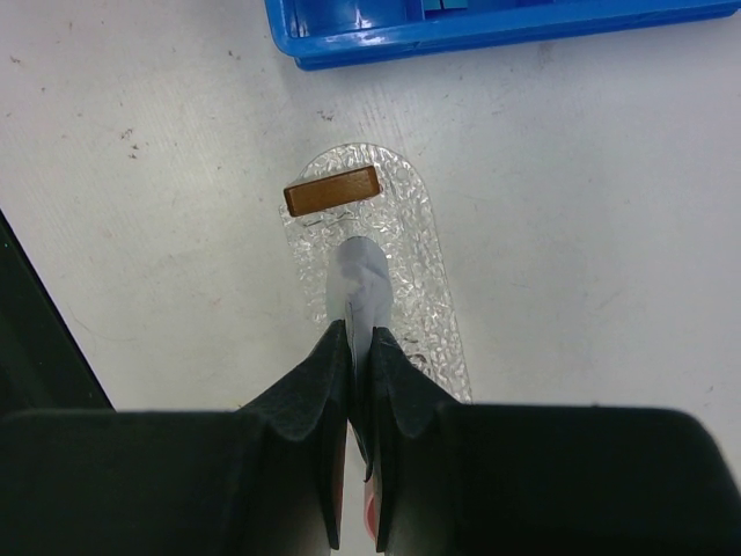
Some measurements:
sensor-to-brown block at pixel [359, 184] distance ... 11 in.
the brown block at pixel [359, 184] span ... 2 in.
